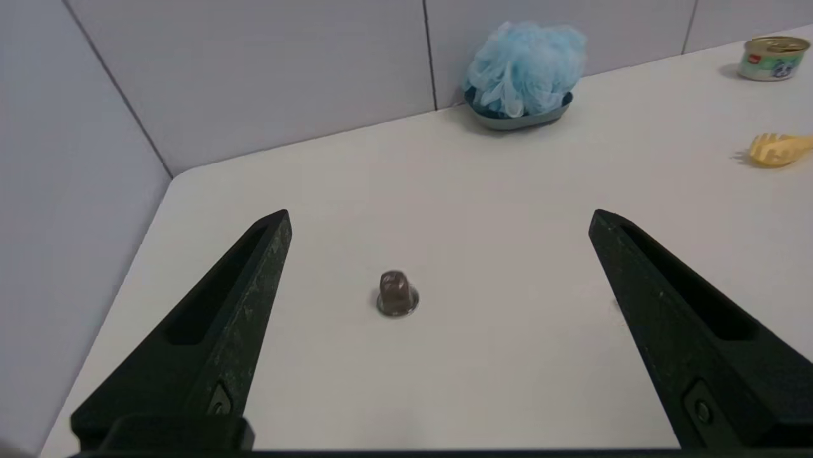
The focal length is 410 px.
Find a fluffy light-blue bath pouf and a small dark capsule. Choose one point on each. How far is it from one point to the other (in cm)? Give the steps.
Fluffy light-blue bath pouf: at (524, 66), depth: about 47.7 cm
Small dark capsule: at (397, 294), depth: about 32.0 cm
Offset in the image plane: about 28.3 cm
Depth offset = 47.7 - 32.0 = 15.7 cm
Total distance = sqrt(offset in the image plane^2 + depth offset^2) = sqrt(28.3^2 + 15.7^2) = 32.4 cm
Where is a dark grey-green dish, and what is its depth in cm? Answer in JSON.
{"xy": [523, 119], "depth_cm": 51.4}
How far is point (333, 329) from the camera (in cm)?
33.0
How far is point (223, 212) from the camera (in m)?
0.495
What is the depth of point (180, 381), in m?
0.066
